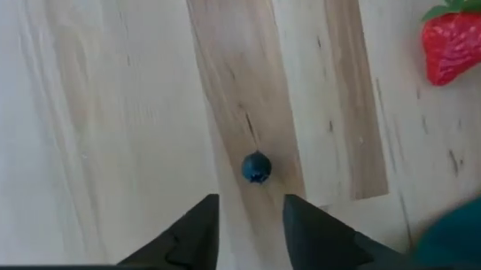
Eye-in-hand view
(1) Which of the small dark berry at (257, 165) or the strawberry at (465, 32) could be slid right, as the camera sees it, without getting any closer to the other?
Solution: the strawberry
(2) Suppose the picture is drawn on a screen starting at its top row. Which shows up first, the small dark berry at (257, 165) or the strawberry at (465, 32)?
Solution: the strawberry
(3) Which of the small dark berry at (257, 165) or the strawberry at (465, 32) does not have the other one to its left, from the camera's view?
Solution: the small dark berry
